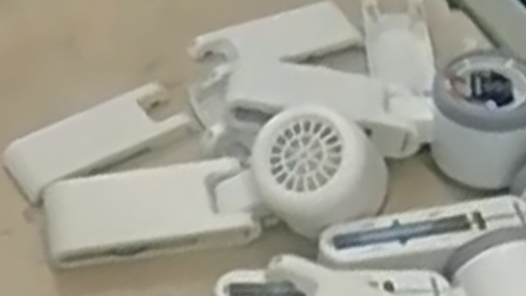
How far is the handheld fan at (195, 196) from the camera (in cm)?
52.9
